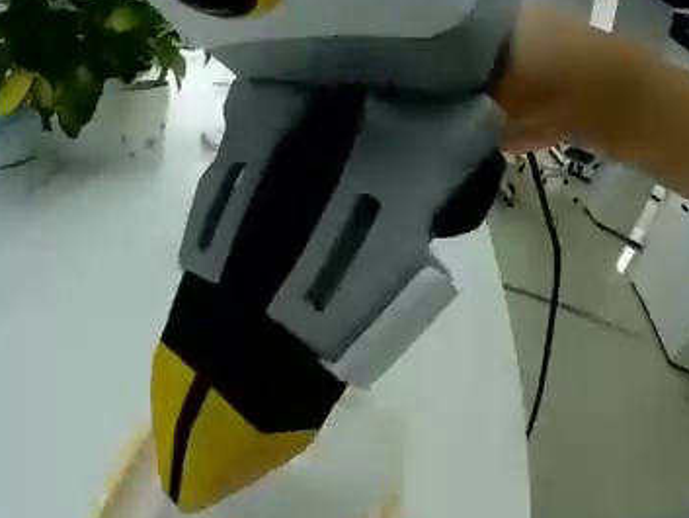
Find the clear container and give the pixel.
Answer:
(358,448)

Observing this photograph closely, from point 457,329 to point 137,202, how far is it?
37.0cm

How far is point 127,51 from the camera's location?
0.43 metres

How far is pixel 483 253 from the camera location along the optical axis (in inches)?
18.81

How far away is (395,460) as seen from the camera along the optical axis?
234 mm

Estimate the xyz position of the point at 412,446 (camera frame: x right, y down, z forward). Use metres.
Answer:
(0.047, 0.119, 0.246)

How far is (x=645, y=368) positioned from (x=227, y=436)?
223.1cm

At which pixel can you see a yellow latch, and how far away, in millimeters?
(116, 507), 169 millimeters

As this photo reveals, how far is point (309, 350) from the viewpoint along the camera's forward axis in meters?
0.09

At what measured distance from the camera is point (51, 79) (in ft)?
1.23

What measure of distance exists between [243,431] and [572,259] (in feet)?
8.88

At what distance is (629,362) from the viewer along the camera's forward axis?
5.397ft

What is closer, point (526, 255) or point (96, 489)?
point (96, 489)

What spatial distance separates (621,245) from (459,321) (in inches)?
124.18

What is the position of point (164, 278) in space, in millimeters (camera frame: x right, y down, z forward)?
(-154, 13, 334)

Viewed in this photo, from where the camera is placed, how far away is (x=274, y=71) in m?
0.10

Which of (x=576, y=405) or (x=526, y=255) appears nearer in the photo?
(x=576, y=405)

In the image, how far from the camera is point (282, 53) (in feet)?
0.29

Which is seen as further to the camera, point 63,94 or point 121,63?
point 121,63

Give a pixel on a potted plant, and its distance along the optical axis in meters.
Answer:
(69,36), 0.371 meters

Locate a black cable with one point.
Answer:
(555,300)
